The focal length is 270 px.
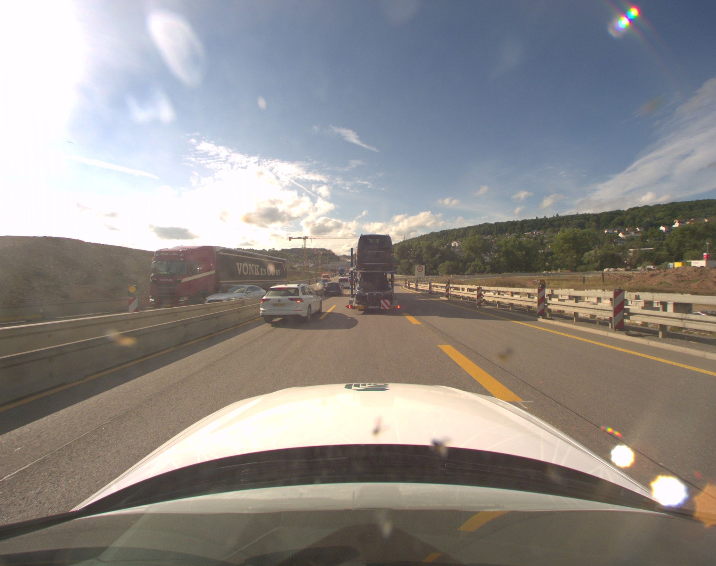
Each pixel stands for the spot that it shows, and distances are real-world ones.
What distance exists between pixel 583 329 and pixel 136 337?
452 inches

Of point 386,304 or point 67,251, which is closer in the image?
point 386,304

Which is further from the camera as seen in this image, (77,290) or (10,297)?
(77,290)

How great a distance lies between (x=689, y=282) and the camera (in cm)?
5200

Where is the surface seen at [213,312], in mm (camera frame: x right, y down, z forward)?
(-5534, 1128, 9901)

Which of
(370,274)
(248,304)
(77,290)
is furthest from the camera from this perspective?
(77,290)

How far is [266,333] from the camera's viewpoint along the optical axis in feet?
27.8

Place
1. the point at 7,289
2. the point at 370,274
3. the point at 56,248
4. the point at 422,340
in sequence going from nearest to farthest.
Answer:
the point at 422,340
the point at 370,274
the point at 7,289
the point at 56,248

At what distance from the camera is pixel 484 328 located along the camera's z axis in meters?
8.57

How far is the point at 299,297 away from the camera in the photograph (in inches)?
373

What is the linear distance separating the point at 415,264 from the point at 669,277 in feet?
214

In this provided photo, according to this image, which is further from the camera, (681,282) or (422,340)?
(681,282)

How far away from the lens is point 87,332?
5.78m

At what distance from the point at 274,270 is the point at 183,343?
21.7m

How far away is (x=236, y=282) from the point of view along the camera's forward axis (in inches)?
809

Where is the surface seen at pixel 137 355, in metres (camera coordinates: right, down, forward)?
(-4.57, 1.48, 5.44)

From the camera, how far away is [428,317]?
37.1 ft

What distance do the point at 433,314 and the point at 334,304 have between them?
24.2 ft

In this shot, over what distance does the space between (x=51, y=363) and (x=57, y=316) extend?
41.7 feet

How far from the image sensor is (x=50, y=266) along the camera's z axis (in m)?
18.0

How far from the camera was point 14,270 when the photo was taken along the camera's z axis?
622 inches

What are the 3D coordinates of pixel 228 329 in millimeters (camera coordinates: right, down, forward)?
(-4478, 1572, 8881)

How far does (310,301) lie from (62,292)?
17.6 metres
